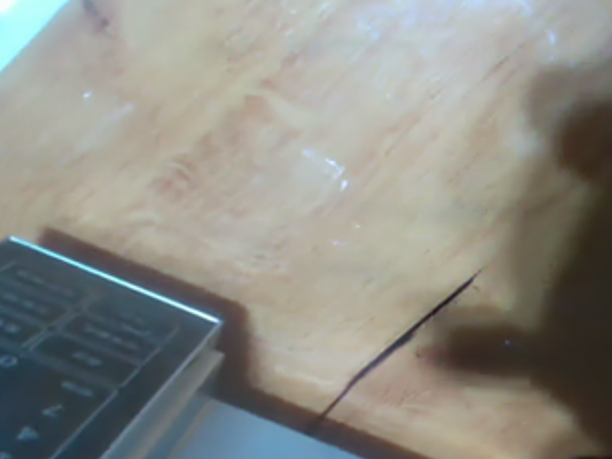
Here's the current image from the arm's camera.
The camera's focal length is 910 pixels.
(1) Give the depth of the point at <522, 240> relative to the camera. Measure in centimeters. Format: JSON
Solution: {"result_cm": 32.3}
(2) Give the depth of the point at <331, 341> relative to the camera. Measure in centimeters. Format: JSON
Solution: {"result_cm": 34.6}
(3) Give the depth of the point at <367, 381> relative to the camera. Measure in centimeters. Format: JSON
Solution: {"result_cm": 34.8}
